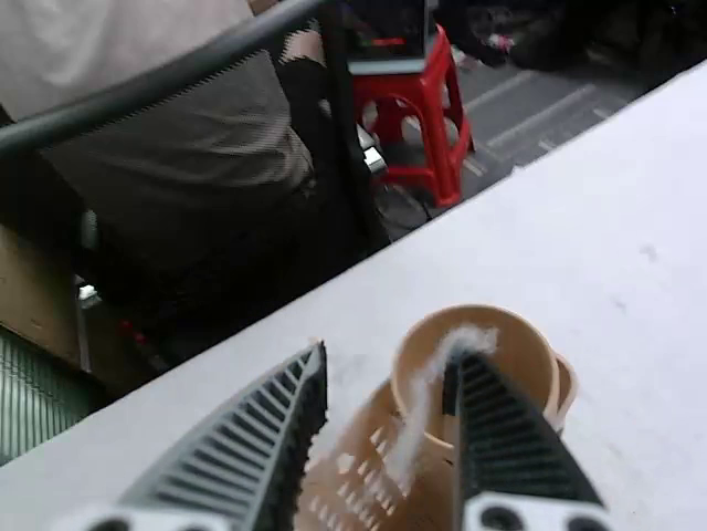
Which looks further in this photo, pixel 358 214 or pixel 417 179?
pixel 417 179

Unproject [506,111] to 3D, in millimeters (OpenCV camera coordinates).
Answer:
(477, -429, 1466)

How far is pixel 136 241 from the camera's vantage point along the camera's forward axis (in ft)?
1.970

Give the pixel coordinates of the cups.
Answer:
(520,344)

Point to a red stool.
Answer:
(414, 87)

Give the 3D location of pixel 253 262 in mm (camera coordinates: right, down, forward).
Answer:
(-115, 5, 649)

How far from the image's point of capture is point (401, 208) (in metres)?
1.270

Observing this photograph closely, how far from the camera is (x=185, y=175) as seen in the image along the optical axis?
1.811 ft

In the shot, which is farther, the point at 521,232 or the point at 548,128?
the point at 548,128

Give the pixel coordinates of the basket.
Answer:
(354, 470)

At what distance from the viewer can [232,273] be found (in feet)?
2.119

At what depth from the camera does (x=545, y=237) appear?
1.429ft

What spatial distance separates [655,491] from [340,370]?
0.226 meters

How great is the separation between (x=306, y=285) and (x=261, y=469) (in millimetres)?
596

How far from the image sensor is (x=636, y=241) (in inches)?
16.35

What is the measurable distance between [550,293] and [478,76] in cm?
133.3

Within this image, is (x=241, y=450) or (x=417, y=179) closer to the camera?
(x=241, y=450)

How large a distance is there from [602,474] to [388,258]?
23.0 centimetres

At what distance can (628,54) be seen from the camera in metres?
1.493

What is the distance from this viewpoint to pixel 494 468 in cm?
8.8
